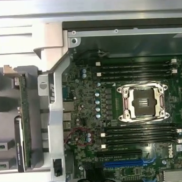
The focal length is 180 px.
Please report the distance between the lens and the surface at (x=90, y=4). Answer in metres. About 0.398 metres.
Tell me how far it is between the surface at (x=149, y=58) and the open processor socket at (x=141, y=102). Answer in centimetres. About 8.9 centimetres.
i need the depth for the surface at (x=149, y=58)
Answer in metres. About 0.374 metres.
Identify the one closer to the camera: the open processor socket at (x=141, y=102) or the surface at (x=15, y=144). The surface at (x=15, y=144).
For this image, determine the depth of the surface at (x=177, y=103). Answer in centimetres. About 37.4 centimetres.
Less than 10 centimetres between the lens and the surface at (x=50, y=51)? No.
